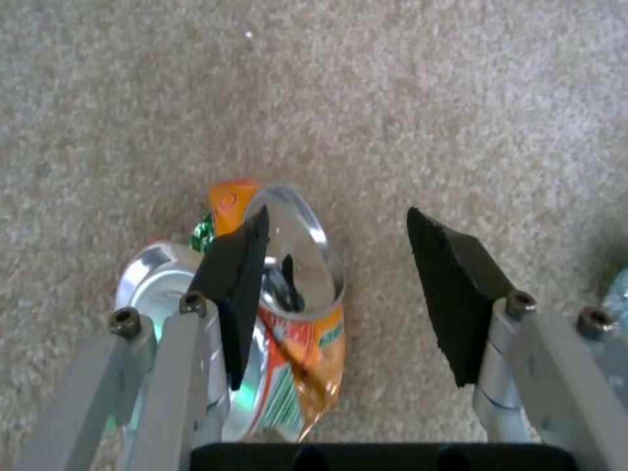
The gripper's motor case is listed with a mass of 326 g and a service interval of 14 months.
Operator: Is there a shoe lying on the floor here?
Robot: No, there is no shoe in view.
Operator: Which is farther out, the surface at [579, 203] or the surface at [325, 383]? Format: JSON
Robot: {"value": "surface at [579, 203]"}
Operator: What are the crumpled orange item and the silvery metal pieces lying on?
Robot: a speckled carpet
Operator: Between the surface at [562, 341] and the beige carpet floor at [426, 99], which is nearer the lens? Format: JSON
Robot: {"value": "surface at [562, 341]"}
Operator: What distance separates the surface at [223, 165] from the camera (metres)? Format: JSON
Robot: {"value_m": 0.176}
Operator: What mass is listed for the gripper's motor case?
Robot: The listed mass is 326 g.
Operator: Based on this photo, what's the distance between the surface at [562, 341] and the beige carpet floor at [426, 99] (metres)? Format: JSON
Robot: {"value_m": 0.167}
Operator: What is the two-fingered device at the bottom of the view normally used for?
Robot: gripping and picking up objects
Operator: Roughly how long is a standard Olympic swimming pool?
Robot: An Olympic swimming pool is 50 metres long.
